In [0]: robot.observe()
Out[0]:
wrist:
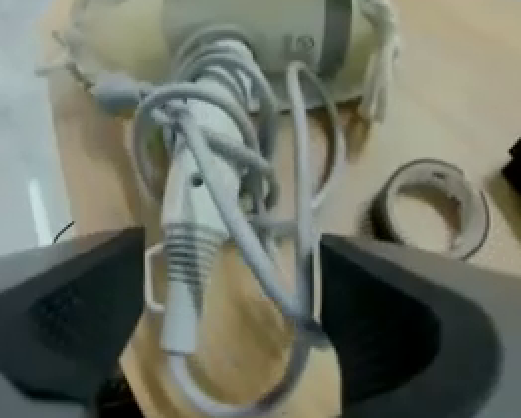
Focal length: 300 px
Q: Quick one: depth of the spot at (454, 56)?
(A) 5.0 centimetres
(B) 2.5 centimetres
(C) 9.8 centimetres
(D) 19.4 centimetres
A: D
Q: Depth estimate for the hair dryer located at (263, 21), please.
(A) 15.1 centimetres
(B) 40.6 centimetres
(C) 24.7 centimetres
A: A
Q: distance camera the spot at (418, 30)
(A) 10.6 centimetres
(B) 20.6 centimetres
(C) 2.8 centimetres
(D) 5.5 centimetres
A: B
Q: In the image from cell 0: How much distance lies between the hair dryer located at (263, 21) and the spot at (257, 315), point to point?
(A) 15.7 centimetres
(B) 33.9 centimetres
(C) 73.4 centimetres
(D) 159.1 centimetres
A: A
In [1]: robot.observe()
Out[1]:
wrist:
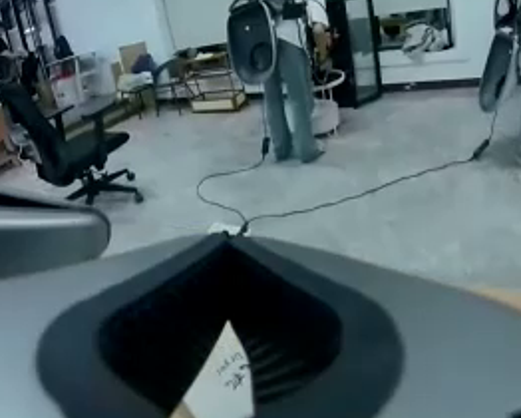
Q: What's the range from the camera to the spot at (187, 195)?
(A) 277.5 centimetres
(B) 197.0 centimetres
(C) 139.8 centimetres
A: B
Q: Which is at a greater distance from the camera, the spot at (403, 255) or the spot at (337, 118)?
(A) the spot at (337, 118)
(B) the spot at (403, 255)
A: A
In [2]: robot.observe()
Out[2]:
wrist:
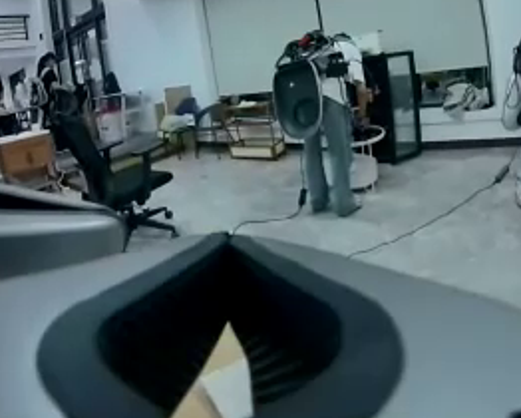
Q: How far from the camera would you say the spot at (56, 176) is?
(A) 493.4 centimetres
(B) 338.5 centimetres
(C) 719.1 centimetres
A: B
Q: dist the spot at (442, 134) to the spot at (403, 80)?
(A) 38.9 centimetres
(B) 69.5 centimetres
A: B
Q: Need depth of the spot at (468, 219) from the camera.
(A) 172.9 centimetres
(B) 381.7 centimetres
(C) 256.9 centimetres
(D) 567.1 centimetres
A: A
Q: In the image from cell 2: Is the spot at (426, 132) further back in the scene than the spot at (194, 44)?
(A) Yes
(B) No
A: B
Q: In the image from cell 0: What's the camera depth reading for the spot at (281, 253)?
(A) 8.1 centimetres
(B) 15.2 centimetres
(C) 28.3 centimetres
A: B
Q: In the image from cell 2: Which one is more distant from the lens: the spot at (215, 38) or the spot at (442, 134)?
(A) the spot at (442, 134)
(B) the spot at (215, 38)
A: B
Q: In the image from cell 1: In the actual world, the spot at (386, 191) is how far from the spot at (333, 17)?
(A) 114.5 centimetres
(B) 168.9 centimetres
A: B
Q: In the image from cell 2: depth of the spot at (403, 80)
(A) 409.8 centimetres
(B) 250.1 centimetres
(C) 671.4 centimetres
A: B
